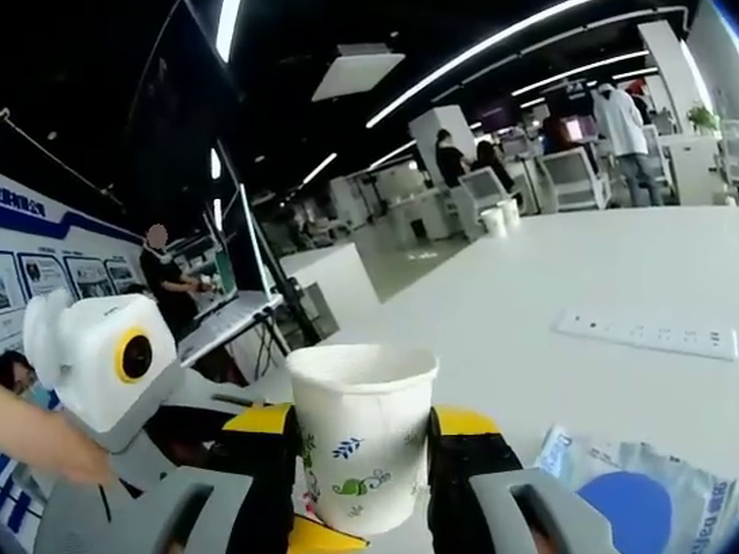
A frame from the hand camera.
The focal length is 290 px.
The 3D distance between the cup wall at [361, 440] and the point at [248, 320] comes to 20 inches.
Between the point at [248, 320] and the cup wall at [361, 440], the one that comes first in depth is the cup wall at [361, 440].
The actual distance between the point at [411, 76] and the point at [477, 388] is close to 189 inches.
